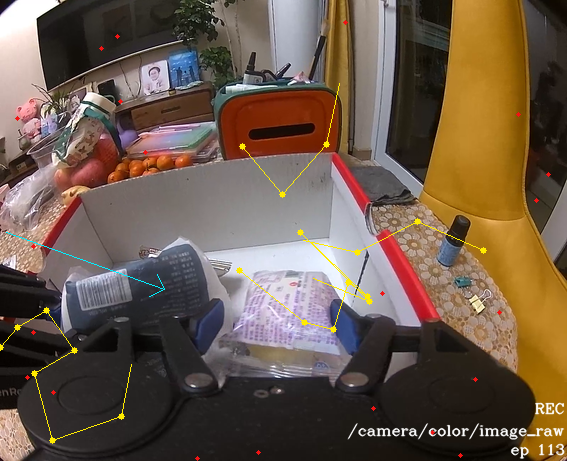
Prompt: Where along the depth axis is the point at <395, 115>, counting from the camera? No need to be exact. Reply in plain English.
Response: From the lens, the point at <395, 115> is about 124 centimeters away.

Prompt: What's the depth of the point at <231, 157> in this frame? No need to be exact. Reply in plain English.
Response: Relative to the camera, the point at <231, 157> sits at a depth of 37 centimeters.

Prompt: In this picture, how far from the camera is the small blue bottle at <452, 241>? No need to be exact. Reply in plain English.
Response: The small blue bottle at <452, 241> sits 24 centimeters from the camera.

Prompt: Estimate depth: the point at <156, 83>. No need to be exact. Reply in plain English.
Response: The depth at the point at <156, 83> is 144 centimeters.

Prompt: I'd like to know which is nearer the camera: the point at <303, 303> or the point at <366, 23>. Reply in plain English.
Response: In this photo, of the point at <303, 303> and the point at <366, 23>, the one closer to the camera is the point at <303, 303>.

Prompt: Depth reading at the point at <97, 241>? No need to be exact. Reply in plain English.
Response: The depth of the point at <97, 241> is 25 centimeters.

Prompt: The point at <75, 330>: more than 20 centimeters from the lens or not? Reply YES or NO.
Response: NO.

